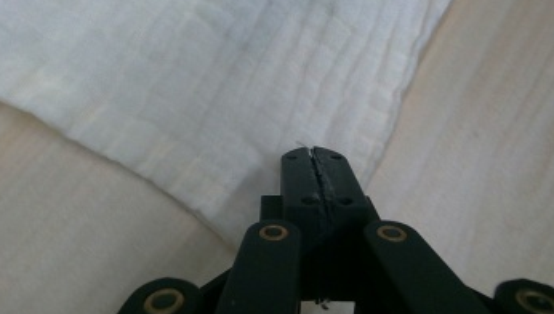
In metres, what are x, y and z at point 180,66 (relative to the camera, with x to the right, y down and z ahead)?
(-0.034, -0.032, 0.123)

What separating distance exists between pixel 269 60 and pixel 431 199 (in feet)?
0.247

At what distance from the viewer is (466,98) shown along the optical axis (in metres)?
0.130

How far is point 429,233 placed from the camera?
0.382ft

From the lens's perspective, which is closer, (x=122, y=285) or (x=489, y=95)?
(x=122, y=285)

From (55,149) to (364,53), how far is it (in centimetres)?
11.2

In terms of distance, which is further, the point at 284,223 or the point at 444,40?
the point at 444,40

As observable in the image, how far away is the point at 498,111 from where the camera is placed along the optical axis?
0.130 m

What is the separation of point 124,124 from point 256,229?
0.226 feet

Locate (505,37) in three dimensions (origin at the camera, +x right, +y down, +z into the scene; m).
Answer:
(0.092, -0.048, 0.138)

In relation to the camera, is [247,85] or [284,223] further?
[247,85]

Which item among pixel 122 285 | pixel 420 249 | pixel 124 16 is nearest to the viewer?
pixel 420 249

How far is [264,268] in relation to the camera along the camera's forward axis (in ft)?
0.203

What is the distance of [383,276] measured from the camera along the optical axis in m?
0.062

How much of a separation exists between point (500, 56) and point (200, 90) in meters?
0.117

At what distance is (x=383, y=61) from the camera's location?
0.131m

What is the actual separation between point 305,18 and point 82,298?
0.395 ft

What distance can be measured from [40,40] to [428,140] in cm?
14.1

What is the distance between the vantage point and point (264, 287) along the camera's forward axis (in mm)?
57

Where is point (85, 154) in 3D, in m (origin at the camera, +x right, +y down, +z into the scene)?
(-0.062, -0.001, 0.113)

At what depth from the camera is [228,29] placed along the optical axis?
0.128 metres

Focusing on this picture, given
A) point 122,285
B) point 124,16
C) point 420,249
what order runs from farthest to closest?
1. point 124,16
2. point 122,285
3. point 420,249

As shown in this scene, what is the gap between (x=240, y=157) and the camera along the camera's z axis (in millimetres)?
117
